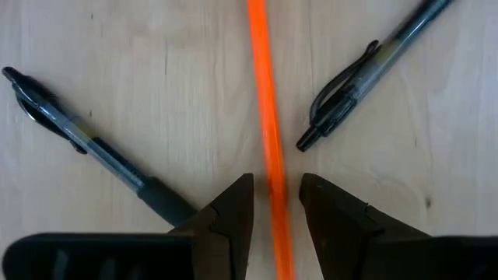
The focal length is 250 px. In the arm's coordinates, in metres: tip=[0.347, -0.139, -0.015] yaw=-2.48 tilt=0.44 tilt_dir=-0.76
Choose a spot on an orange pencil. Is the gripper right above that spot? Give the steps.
Orange pencil: at (263, 68)
Where the gripper would land: (274, 187)
Error right in the image ≈ -0.005 m
Error up in the image ≈ 0.048 m
Image right, in the arm's axes = (cos(yaw), sin(yaw)) = (cos(-2.48), sin(-2.48)) = (-0.789, -0.614)
Image up, in the arm's axes = (-sin(yaw), cos(yaw)) = (0.614, -0.789)
Move = error right · image right + error up · image up = -0.005 · (-0.789, -0.614) + 0.048 · (0.614, -0.789) = (0.033, -0.035) m
New position = tip + move = (0.347, -0.139) + (0.033, -0.035) = (0.380, -0.174) m
Length of the move = √(0.033² + (-0.035)²) = 0.048 m
Lined up (within 0.02 m)? 0.048 ≥ 0.02, so no
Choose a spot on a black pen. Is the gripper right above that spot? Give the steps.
Black pen: at (367, 70)
Where the gripper would land: (274, 187)
Error right in the image ≈ 0.036 m
Error up in the image ≈ 0.046 m
Image right, in the arm's axes = (cos(yaw), sin(yaw)) = (cos(-2.48), sin(-2.48)) = (-0.789, -0.614)
Image up, in the arm's axes = (-sin(yaw), cos(yaw)) = (0.614, -0.789)
Move = error right · image right + error up · image up = 0.036 · (-0.789, -0.614) + 0.046 · (0.614, -0.789) = (0.000, -0.058) m
New position = tip + move = (0.347, -0.139) + (0.000, -0.058) = (0.347, -0.197) m
Length of the move = √(0.000² + (-0.058)²) = 0.058 m
Lined up (within 0.02 m)? 0.058 ≥ 0.02, so no
